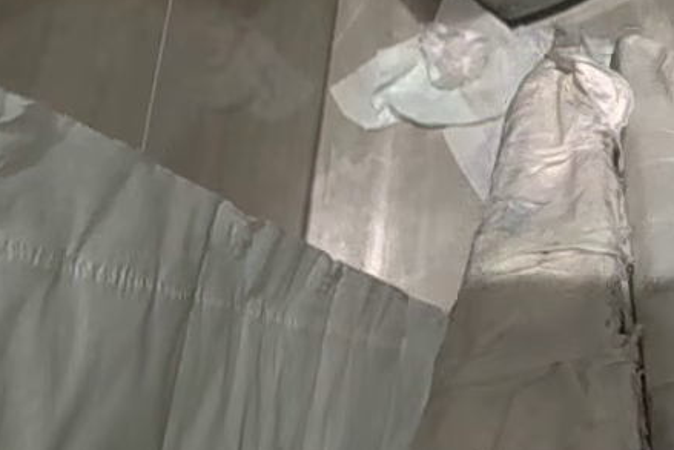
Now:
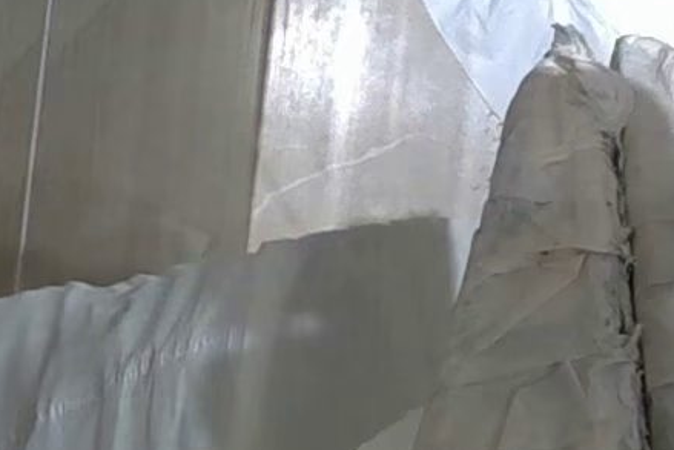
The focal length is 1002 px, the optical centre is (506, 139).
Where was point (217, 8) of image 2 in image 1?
[272, 141]
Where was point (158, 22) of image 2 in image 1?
[228, 140]
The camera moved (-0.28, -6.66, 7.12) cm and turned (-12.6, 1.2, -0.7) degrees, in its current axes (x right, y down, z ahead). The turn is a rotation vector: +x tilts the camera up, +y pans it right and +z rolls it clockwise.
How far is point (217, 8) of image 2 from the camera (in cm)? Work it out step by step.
In image 1: (272, 141)
Lens distortion: small
Corrected for the turn = (272, 141) rotated by (12.6, -1.2, 0.7) degrees = (245, -87)
Parallax in y = -87 - 8 = -95 px
Pixels from centre = -87 - 139 = -226 px
Depth = (focal length * move down - pixels from centre * move ahead) / parallax = (1002 * (-6.66) - (-226) * 7.12) / (-95) = (-6673.32 - (-1609.12)) / (-95) = -5064.2 / (-95) = 53.3 cm
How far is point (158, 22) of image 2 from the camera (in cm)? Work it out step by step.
In image 1: (228, 140)
Lens distortion: small
Corrected for the turn = (228, 140) rotated by (12.6, -1.2, 0.7) degrees = (199, -88)
Parallax in y = -88 - 22 = -110 px
Pixels from centre = -88 - 139 = -227 px
Depth = (focal length * move down - pixels from centre * move ahead) / parallax = (1002 * (-6.66) - (-227) * 7.12) / (-110) = (-6673.32 - (-1616.24)) / (-110) = -5057.08 / (-110) = 46.0 cm
